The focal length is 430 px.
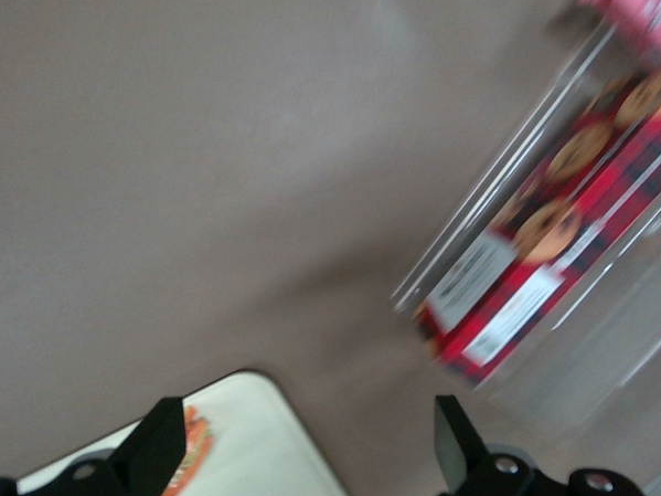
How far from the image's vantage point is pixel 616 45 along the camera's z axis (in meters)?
0.33

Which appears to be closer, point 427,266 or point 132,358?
point 427,266

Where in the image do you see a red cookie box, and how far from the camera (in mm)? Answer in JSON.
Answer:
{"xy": [532, 268], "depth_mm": 268}

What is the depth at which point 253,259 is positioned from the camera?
1.279 feet

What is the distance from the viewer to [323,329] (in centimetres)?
40.3

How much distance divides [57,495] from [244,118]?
0.32 meters

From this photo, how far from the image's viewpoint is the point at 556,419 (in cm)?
41.8

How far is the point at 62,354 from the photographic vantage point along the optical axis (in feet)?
1.36

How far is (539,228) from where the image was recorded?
0.28m

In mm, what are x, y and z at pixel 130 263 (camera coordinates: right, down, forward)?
(-184, 14, 394)

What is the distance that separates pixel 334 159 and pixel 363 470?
1.038ft

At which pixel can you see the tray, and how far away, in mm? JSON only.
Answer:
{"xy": [246, 452], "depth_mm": 432}

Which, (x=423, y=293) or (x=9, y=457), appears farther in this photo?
(x=9, y=457)

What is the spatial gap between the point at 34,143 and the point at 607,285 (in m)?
0.53

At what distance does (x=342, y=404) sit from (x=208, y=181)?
0.25m

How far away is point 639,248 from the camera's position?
0.38 metres

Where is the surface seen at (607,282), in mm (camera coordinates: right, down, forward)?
(256, 32, 383)

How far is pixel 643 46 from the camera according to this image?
293 millimetres

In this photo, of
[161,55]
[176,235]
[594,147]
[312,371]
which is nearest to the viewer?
[594,147]
